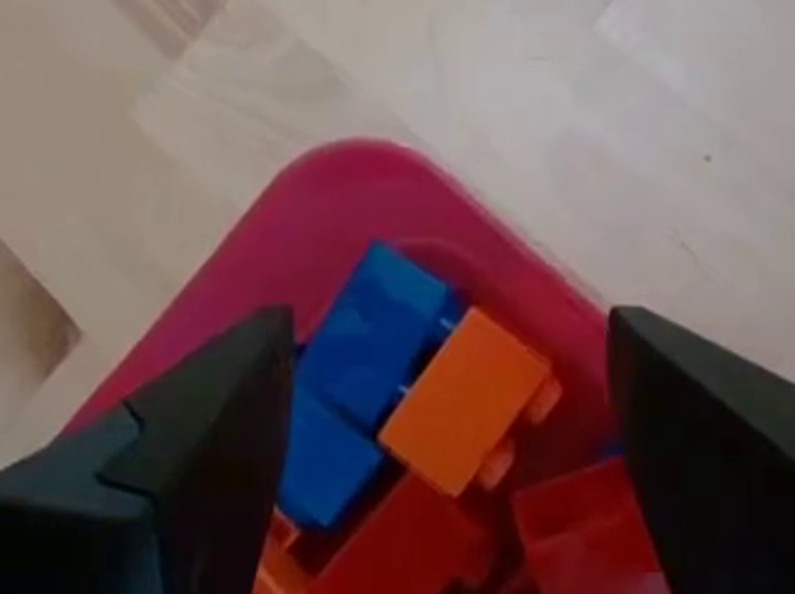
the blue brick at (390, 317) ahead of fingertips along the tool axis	35 mm
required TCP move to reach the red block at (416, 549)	left: 3 mm / down: 57 mm / forward: 19 mm
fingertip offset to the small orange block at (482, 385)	right: 8 mm / down: 26 mm / forward: 25 mm
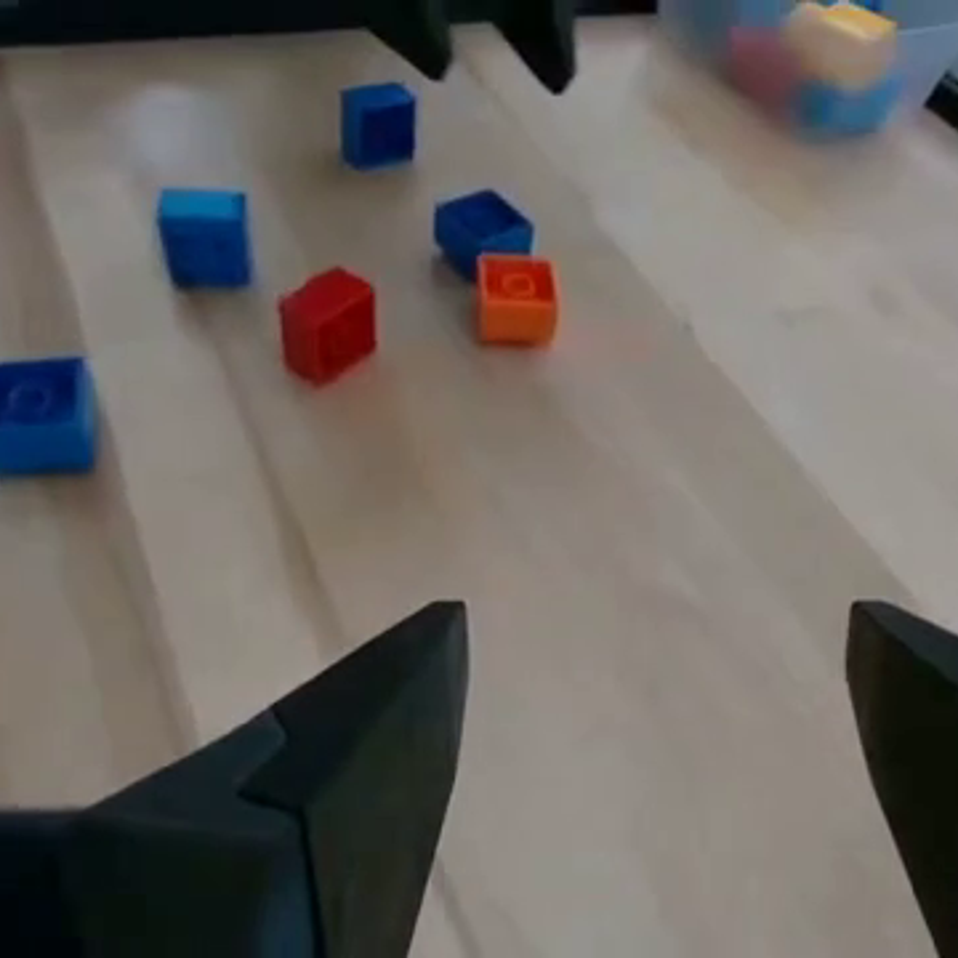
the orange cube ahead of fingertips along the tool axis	266 mm
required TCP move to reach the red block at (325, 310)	left: 101 mm / up: 5 mm / forward: 216 mm
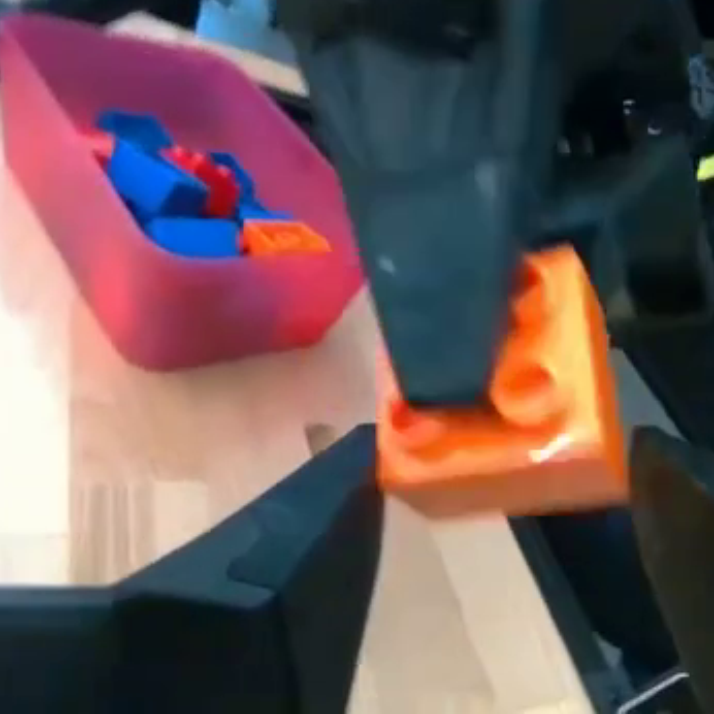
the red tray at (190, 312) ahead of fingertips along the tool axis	166 mm
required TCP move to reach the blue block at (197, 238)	left: 109 mm / up: 7 mm / forward: 164 mm
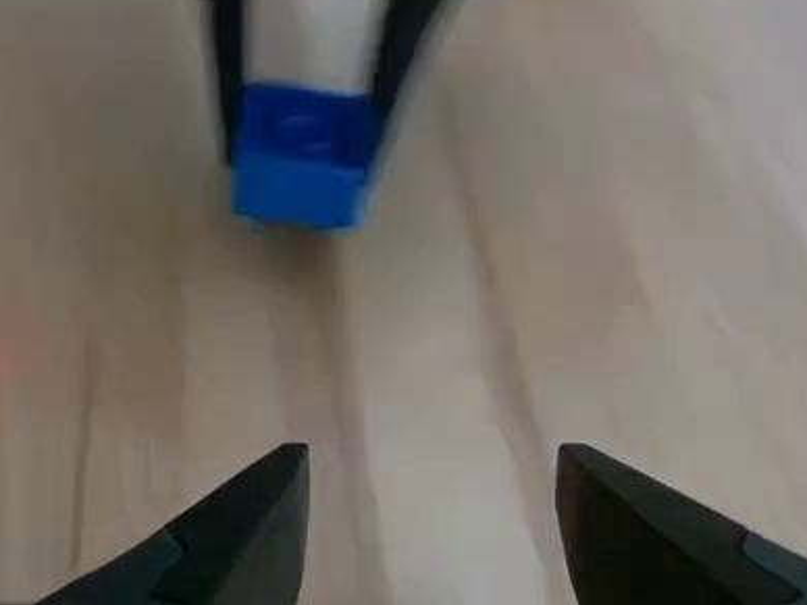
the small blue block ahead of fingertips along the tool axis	76 mm
